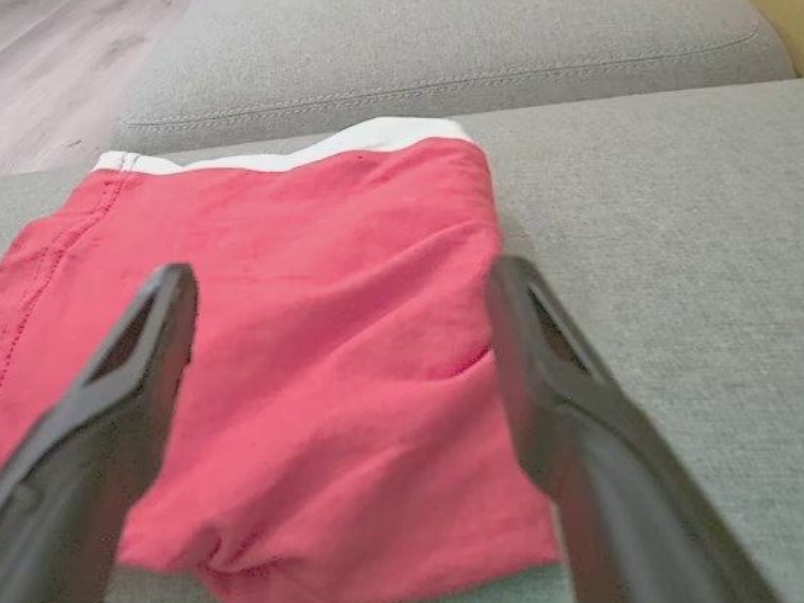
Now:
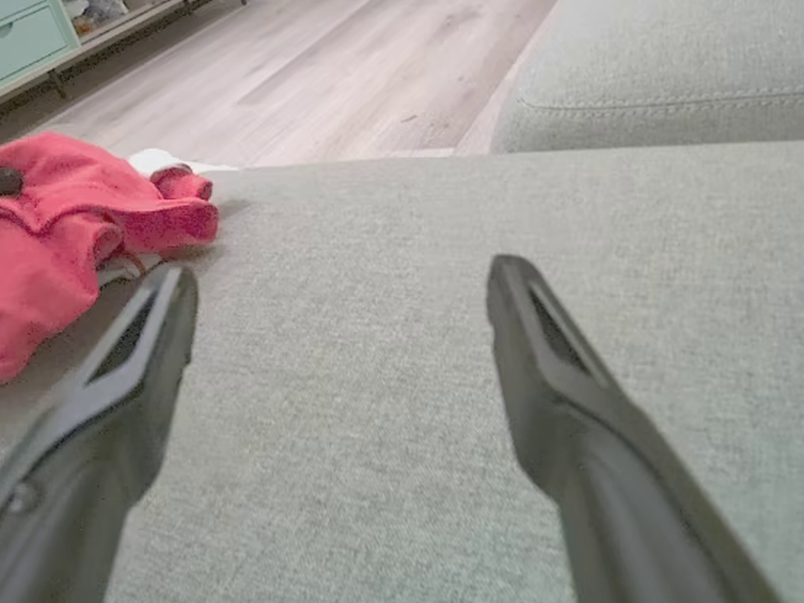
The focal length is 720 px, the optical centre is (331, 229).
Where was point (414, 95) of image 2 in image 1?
[79, 120]
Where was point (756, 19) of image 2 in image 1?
[293, 45]
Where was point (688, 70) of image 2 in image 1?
[242, 88]
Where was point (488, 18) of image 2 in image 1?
[152, 43]
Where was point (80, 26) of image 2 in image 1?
out of view
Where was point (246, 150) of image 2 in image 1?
out of view
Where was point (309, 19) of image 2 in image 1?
out of view
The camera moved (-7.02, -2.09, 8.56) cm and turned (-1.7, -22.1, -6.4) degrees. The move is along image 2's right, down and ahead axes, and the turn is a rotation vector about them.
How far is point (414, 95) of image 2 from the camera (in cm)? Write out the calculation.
Same point in image 1: (79, 120)
Lens distortion: small
With the camera's turn undone = (79, 120) rotated by (1.7, 22.1, 6.4) degrees = (379, 93)
Disparity in x = 379 - 414 = -35 px
Pixels from centre = 379 - 331 = 48 px
Depth = (focal length * move right - pixels from centre * move ahead) / disparity = (720 * (-7.02) - 48 * 8.56) / (-35) = (-5054.4 - 410.88) / (-35) = -5465.28 / (-35) = 156.2 cm
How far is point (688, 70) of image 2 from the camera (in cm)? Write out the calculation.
Same point in image 1: (242, 88)
Lens distortion: small
With the camera's turn undone = (242, 88) rotated by (1.7, 22.1, 6.4) degrees = (543, 67)
Disparity in x = 543 - 688 = -145 px
Pixels from centre = 543 - 331 = 212 px
Depth = (focal length * move right - pixels from centre * move ahead) / disparity = (720 * (-7.02) - 212 * 8.56) / (-145) = (-5054.4 - 1814.72) / (-145) = -6869.12 / (-145) = 47.4 cm
